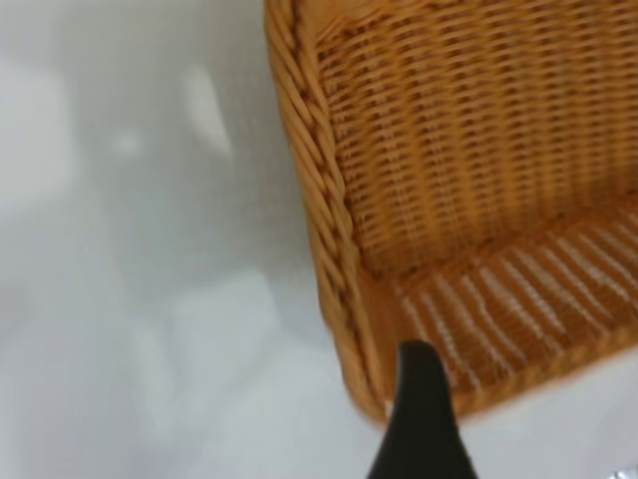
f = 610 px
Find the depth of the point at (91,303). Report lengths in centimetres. approximately 29.6 cm
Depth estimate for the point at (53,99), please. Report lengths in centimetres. approximately 26.7 cm
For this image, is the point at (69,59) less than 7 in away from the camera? no
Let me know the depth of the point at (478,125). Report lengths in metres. approximately 0.302 m
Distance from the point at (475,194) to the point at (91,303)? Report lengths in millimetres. approximately 198 mm
